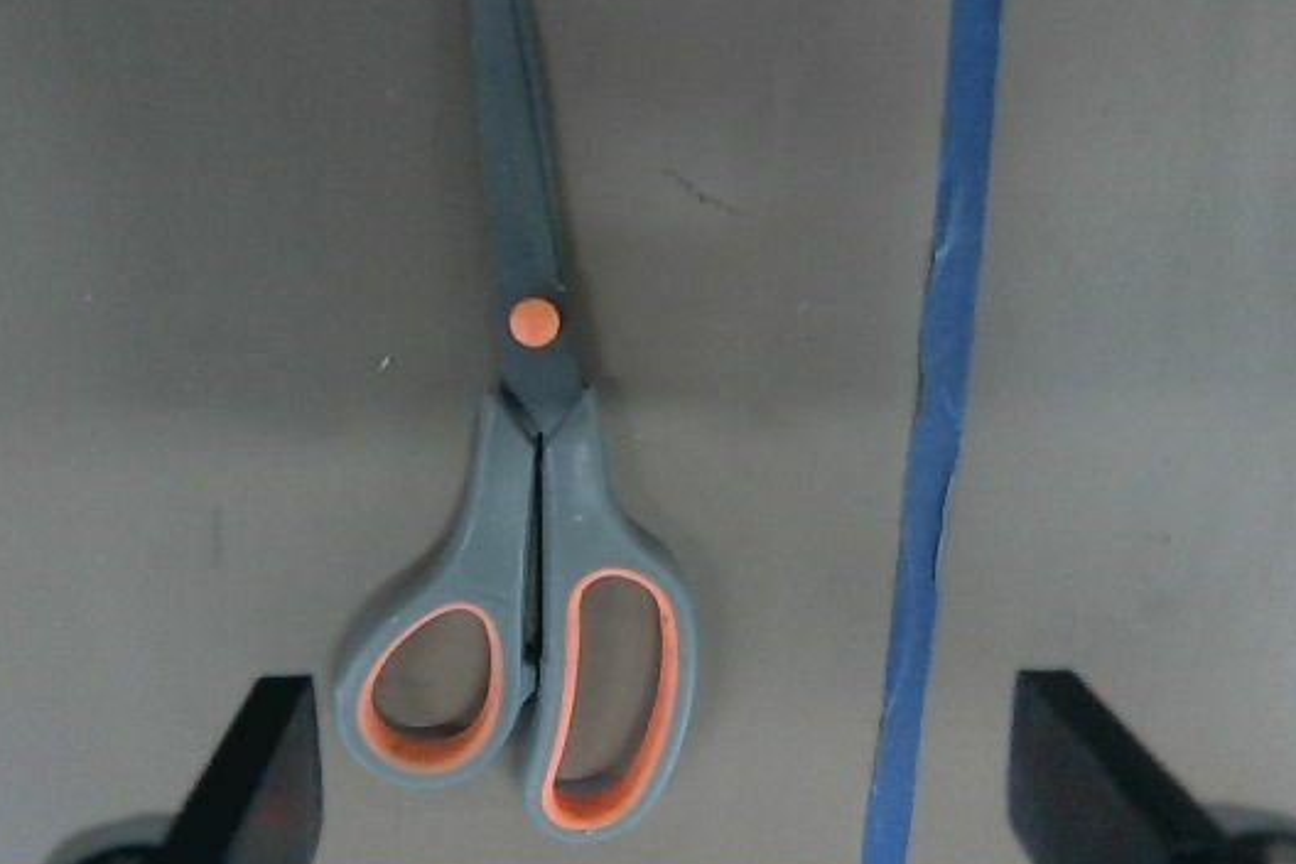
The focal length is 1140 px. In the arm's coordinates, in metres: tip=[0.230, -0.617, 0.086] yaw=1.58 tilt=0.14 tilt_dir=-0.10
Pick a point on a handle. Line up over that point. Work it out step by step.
Handle: pixel (477, 570)
Going straight down, the gripper lands at: (634, 560)
Offset right in the picture ≈ -0.032 m
Offset up in the picture ≈ -0.002 m
Picture right, in the arm's axes = (cos(yaw), sin(yaw)) = (cos(1.58), sin(1.58)) = (-0.009, 1.000)
Picture up, in the arm's axes = (-sin(yaw), cos(yaw)) = (-1.000, -0.009)
Move = offset right · picture right + offset up · picture up = -0.032 · (-0.009, 1.000) + (-0.002) · (-1.000, -0.009) = (0.002, -0.032) m
Target = tip + move = (0.230, -0.617) + (0.002, -0.032) = (0.232, -0.649) m
Distance to move = √(0.002² + (-0.032)²) = 0.032 m
Lined up before the move (within 0.02 m)? 0.032 ≥ 0.02, so no
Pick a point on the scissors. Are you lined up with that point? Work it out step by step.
Scissors: pixel (543, 519)
Going straight down, the gripper lands at: (634, 560)
Offset right in the picture ≈ -0.018 m
Offset up in the picture ≈ 0.009 m
Picture right, in the arm's axes = (cos(yaw), sin(yaw)) = (cos(1.58), sin(1.58)) = (-0.009, 1.000)
Picture up, in the arm's axes = (-sin(yaw), cos(yaw)) = (-1.000, -0.009)
Move = offset right · picture right + offset up · picture up = -0.018 · (-0.009, 1.000) + 0.009 · (-1.000, -0.009) = (-0.009, -0.018) m
Target = tip + move = (0.230, -0.617) + (-0.009, -0.018) = (0.221, -0.635) m
Distance to move = √((-0.009)² + (-0.018)²) = 0.02012 m
Lined up (within 0.02 m)? 0.02012 ≥ 0.02, so no
